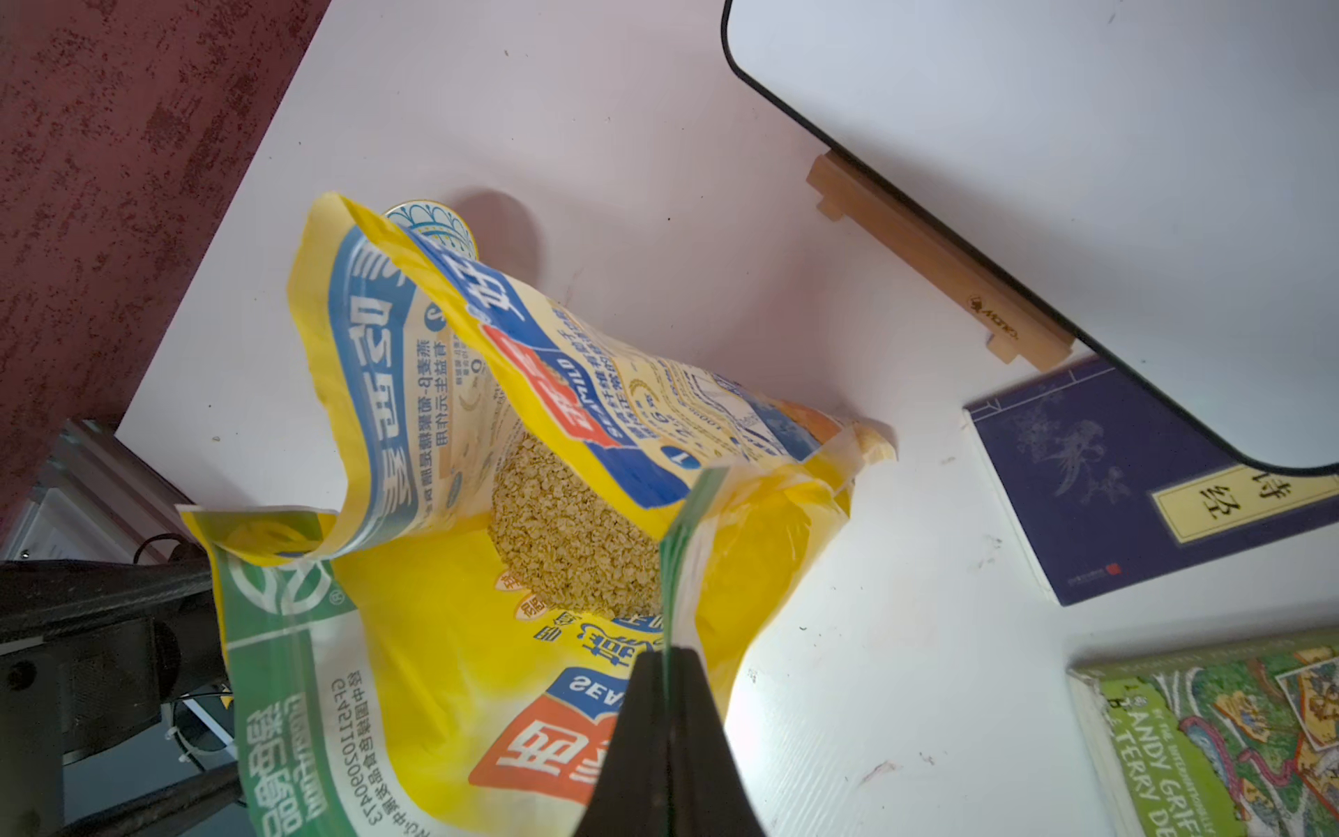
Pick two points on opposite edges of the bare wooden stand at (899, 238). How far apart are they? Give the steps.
Physical span ~ 18.9 cm
Opposite edges: (811, 168), (1057, 364)
Span in pixels = sqrt((1057 - 811)**2 + (364 - 168)**2) = 315 px
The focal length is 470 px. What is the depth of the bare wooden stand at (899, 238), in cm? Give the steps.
Distance from the camera = focal length * physical span / span in pixels = 470 * 18.9 / 315 = 28.2 cm
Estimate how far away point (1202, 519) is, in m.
0.29
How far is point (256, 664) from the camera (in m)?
0.14
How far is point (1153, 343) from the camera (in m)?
0.26
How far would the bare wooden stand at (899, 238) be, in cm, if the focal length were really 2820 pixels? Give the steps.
Distance from the camera = focal length * physical span / span in pixels = 2820 * 18.9 / 315 = 169.2 cm
